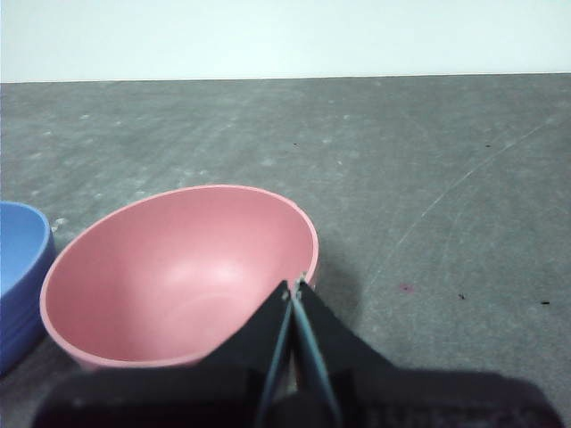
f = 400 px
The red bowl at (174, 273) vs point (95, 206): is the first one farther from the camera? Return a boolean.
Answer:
False
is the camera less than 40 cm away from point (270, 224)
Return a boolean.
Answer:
True
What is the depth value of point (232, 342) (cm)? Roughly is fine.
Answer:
9 cm.
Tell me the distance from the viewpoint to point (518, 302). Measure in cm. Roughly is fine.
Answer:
27 cm.
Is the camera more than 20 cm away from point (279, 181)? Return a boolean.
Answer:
True
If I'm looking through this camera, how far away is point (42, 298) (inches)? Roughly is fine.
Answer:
8 in.
